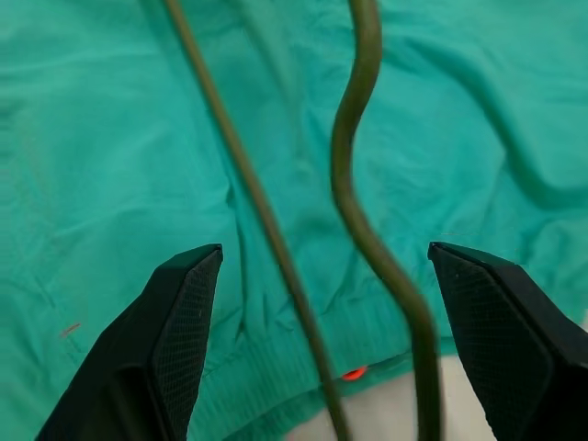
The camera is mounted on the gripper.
The point at <226, 105> sits 17.8 centimeters from the camera.
The z-distance from the camera to the point at <51, 152> is 16.2 centimeters.
The 3D distance between the point at <226, 105> and the point at <393, 175> comes to 9.1 centimeters.
The point at <393, 175> lies at roughly 18.5 centimeters from the camera.
The depth of the point at <78, 238> is 15.1 centimeters.
From the lens, the point at <514, 336> is about 6.7 centimeters away.
Measured point to point, the point at <29, 236> and the point at <51, 152> are 3.9 centimeters apart.
In camera coordinates, the point at <30, 251> has a depth of 15.4 centimeters.
